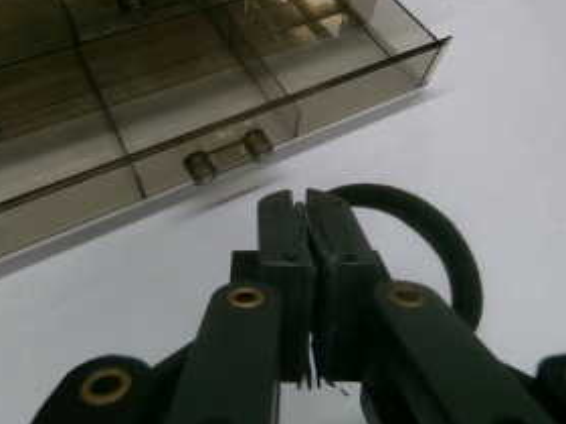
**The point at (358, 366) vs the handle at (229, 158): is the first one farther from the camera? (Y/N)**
N

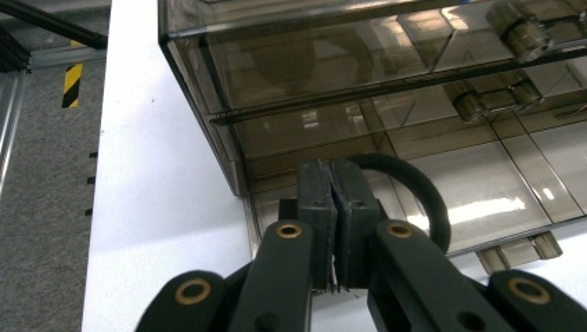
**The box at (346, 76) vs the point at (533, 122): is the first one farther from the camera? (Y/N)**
N

